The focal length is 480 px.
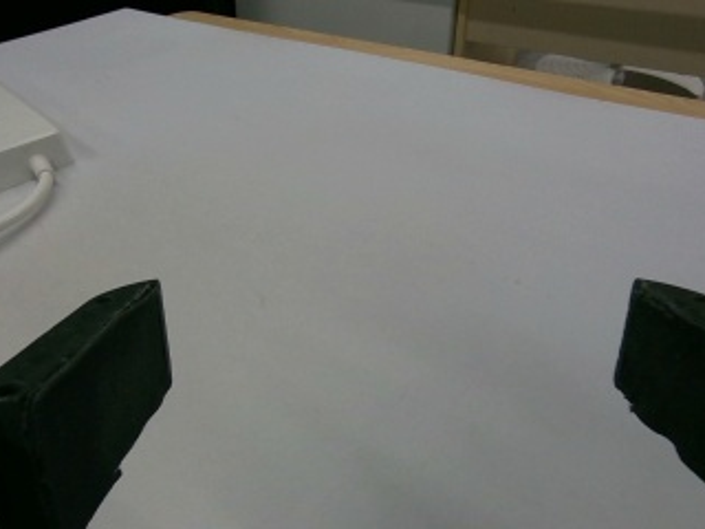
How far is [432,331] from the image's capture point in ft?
0.66

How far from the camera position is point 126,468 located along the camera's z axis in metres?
0.16

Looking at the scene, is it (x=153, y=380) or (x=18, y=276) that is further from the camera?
(x=18, y=276)

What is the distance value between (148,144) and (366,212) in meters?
0.18

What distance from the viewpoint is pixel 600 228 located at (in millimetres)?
251

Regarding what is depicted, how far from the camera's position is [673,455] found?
0.16m

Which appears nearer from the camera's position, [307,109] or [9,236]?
[9,236]

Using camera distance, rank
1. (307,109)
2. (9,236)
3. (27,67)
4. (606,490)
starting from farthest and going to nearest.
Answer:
(27,67), (307,109), (9,236), (606,490)

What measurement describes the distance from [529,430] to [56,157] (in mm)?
317

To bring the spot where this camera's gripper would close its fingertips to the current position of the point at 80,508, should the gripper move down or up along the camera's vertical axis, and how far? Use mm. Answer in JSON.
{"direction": "down", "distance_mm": 27}

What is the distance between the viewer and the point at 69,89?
0.42m

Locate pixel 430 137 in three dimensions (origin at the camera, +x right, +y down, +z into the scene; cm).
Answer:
(5.4, -8.8, 33.2)

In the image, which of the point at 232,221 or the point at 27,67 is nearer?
the point at 232,221

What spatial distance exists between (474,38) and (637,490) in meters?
1.52

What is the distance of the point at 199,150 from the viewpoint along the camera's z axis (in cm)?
32.7

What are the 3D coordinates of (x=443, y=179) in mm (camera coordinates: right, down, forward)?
(55, -51, 291)

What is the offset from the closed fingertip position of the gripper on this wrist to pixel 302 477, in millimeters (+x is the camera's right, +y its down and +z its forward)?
(-24, 63, 43)

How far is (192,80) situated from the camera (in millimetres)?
428

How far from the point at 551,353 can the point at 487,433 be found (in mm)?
47

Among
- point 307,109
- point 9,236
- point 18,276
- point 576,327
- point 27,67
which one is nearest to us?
point 576,327

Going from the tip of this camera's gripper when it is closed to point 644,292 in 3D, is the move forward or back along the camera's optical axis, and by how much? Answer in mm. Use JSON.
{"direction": "back", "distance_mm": 28}

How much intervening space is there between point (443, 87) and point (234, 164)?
0.640 ft

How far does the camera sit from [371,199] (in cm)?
27.6

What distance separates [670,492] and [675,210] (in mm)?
169

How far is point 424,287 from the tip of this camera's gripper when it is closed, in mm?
111

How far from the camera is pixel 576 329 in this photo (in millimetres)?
199

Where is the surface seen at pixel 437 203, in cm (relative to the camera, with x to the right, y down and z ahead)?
(4.8, -3.4, 27.1)
